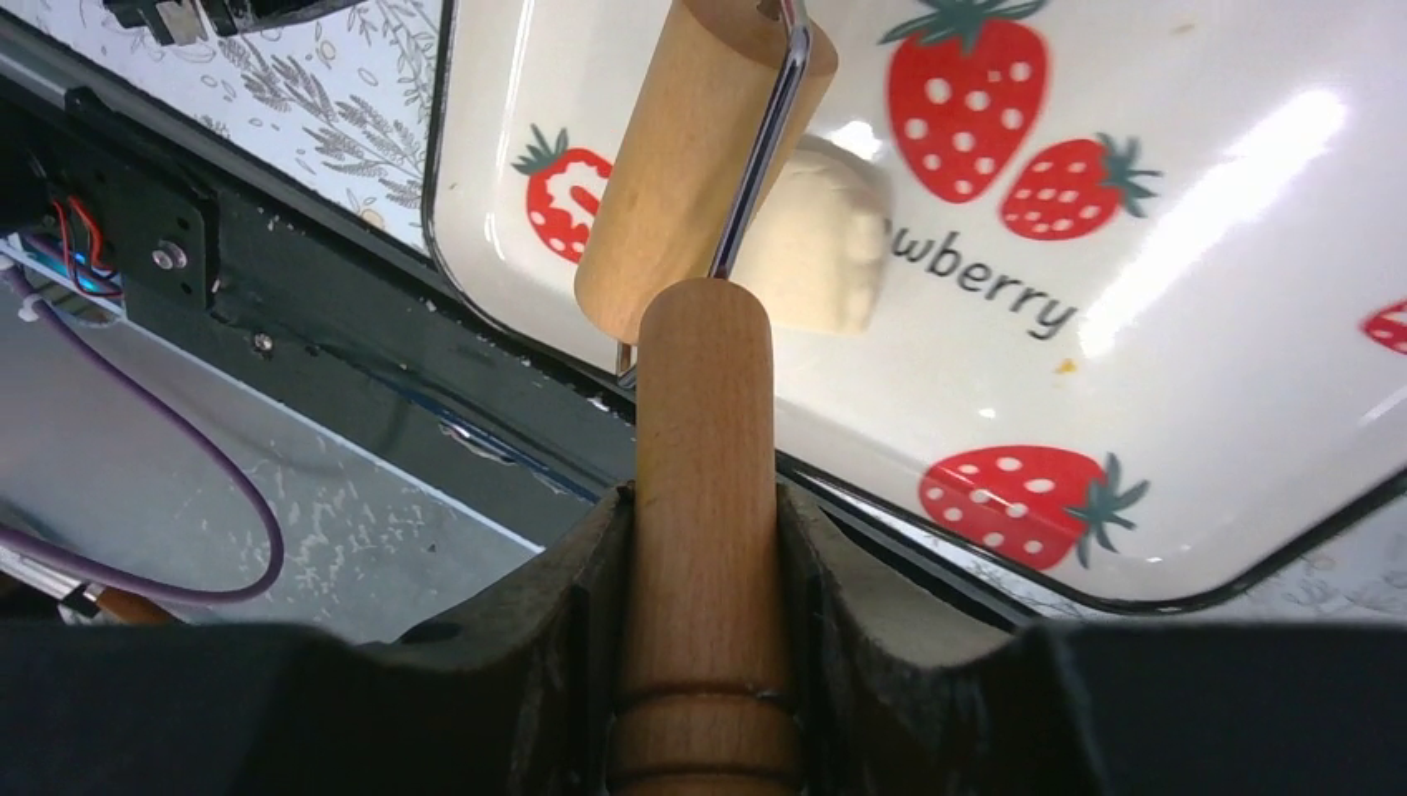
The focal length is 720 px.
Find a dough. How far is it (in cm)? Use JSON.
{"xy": [808, 266], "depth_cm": 25.4}
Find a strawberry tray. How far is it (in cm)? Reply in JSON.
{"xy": [1105, 402], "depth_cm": 26.4}
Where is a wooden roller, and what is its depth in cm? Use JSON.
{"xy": [720, 48], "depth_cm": 15.1}
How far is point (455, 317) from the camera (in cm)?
32.4
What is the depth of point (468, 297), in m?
0.303
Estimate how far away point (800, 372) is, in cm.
29.0
